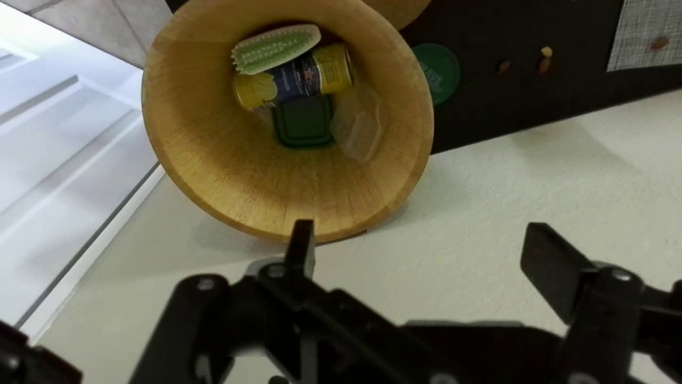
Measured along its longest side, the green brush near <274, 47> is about 107 mm.
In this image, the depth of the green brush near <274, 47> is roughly 441 mm.
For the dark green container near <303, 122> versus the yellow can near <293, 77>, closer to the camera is the yellow can.
